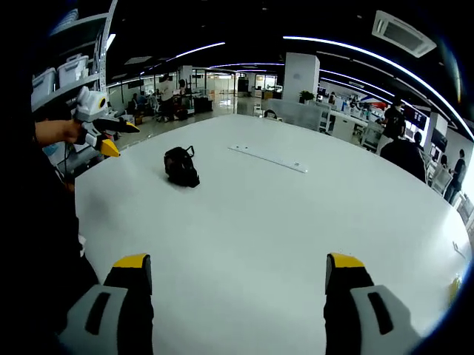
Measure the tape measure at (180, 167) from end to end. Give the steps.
Physical size ~ 10.1 cm
Edge pixels: (177, 146), (184, 186)
Size in pixels = sqrt((184 - 177)**2 + (186 - 146)**2) = 41 px
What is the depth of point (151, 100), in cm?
421.6
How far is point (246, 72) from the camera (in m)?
5.188
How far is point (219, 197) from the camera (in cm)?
34.7
